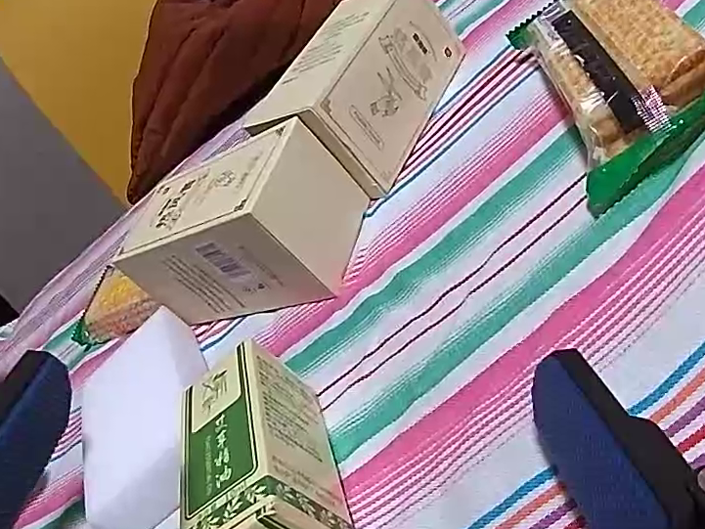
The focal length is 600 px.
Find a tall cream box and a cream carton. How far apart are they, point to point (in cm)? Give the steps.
Tall cream box: at (385, 57), depth: about 24.6 cm
Cream carton: at (265, 515), depth: about 11.0 cm
Offset in the image plane: about 12.7 cm
Depth offset = 24.6 - 11.0 = 13.6 cm
Total distance = sqrt(offset in the image plane^2 + depth offset^2) = sqrt(12.7^2 + 13.6^2) = 18.6 cm
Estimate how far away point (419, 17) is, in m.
0.26
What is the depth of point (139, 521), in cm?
17.6
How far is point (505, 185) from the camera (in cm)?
19.1
